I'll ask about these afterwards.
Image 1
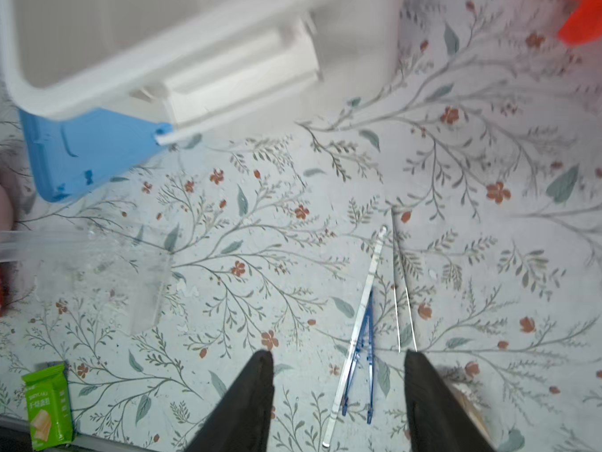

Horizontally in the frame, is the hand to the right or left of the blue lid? right
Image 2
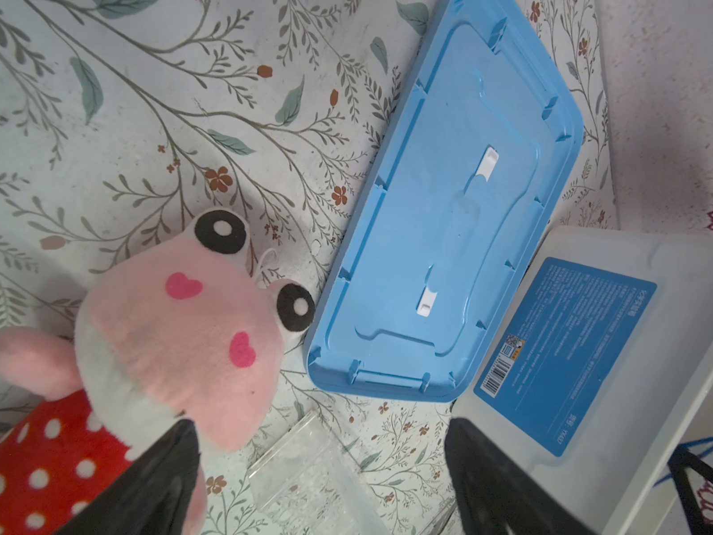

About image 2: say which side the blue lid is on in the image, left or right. right
